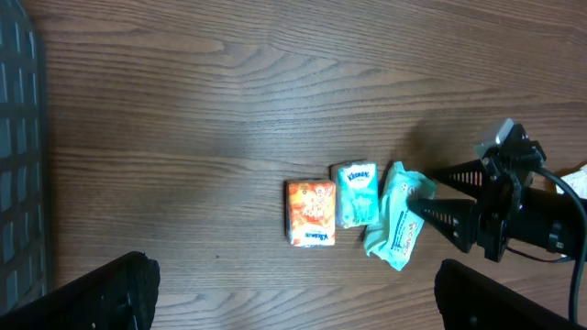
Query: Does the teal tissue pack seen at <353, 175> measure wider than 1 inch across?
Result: Yes
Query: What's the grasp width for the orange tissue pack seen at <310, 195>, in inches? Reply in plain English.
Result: Somewhere near 2.1 inches.
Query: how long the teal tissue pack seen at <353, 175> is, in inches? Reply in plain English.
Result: Maybe 2.9 inches.
